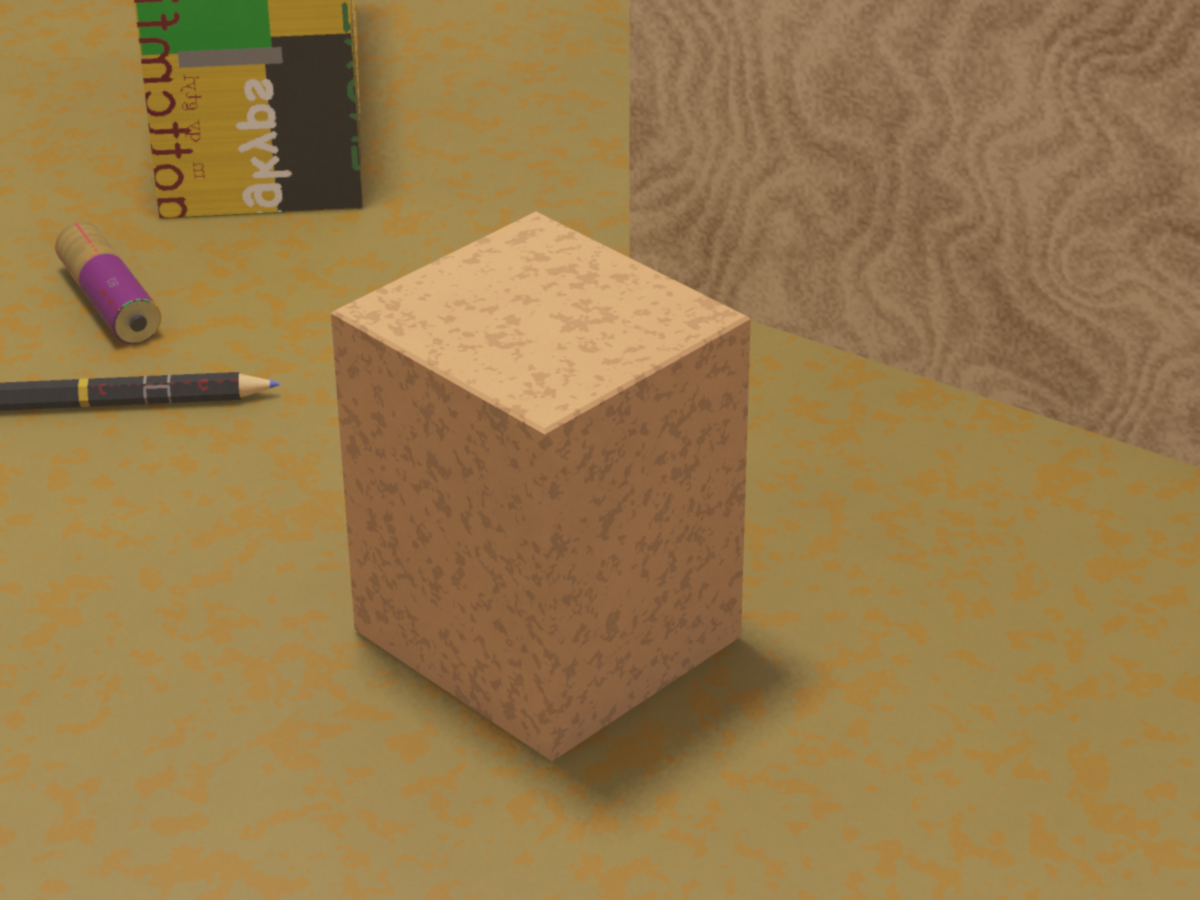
the box at x=544, y=477 depth estimate (mm) ... 553
depth to the surface at x=1171, y=449 (mm) ... 694
farther of the surface at x=334, y=172 and the surface at x=1124, y=813 ... surface at x=334, y=172
camera distance difference the surface at x=261, y=447 vs the surface at x=419, y=369 (mm) ... 132
closer one (the surface at x=966, y=27, the surface at x=343, y=170) ... surface at x=966, y=27
measured depth of the battery at x=108, y=283 (mm) ... 745
